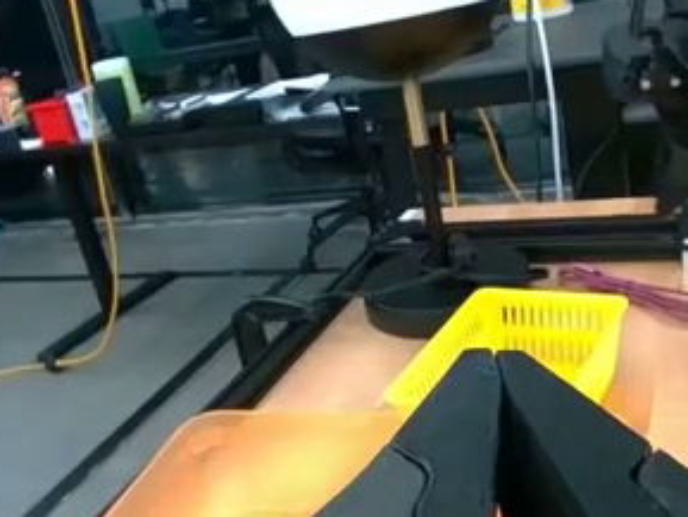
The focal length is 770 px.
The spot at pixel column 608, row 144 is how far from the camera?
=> 3.3 feet
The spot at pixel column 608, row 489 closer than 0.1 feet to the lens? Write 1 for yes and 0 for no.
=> 0
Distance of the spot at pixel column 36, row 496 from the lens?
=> 7.0 feet
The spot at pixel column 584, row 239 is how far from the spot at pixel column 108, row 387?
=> 7.3 feet
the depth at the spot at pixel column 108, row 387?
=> 8.7 feet
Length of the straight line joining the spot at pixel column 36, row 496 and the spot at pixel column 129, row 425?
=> 1.1 feet
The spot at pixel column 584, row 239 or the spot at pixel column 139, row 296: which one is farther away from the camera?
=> the spot at pixel column 139, row 296
